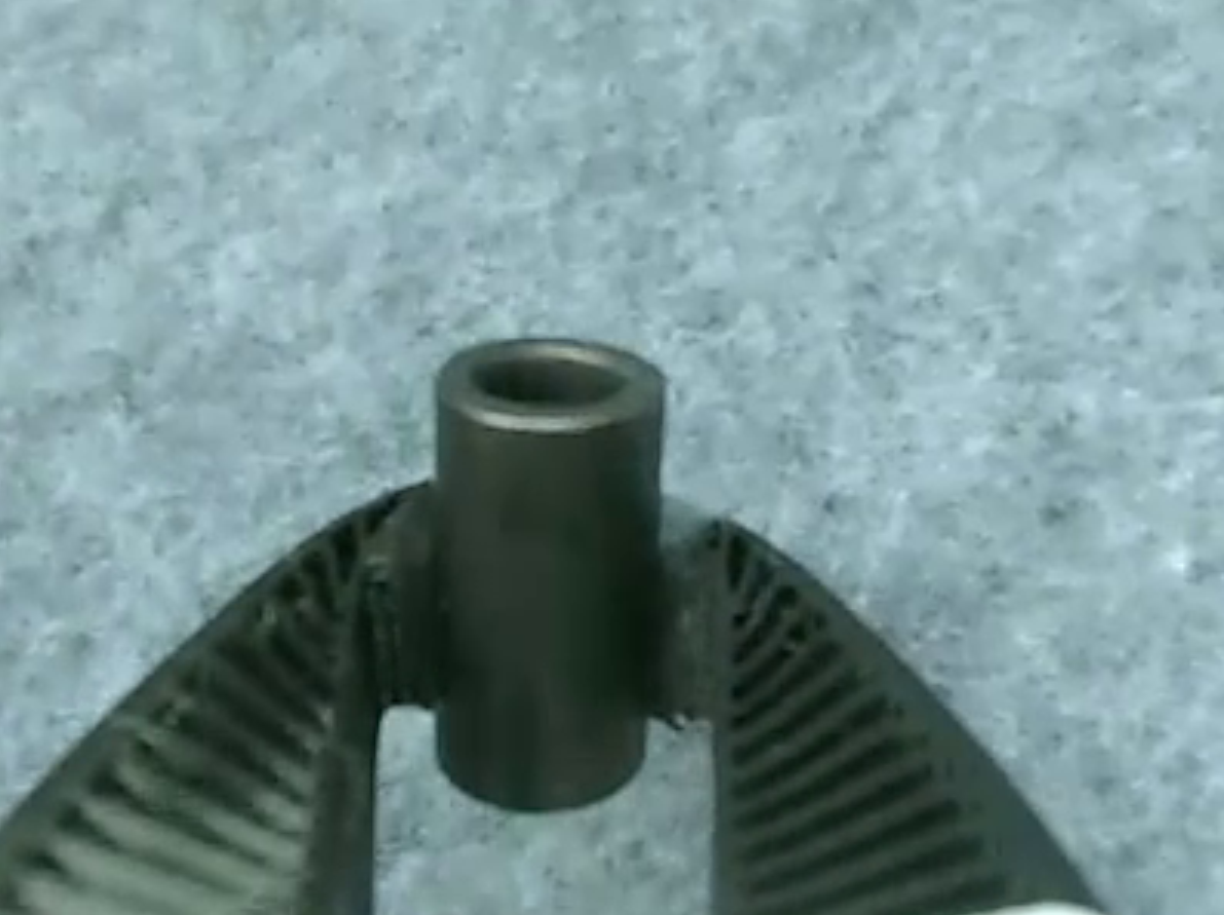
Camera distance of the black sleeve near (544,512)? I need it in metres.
Approximately 0.104 m.
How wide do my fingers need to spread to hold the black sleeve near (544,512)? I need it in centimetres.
1.9 cm wide.
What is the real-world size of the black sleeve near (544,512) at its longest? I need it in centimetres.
Best guess, 3.9 cm.
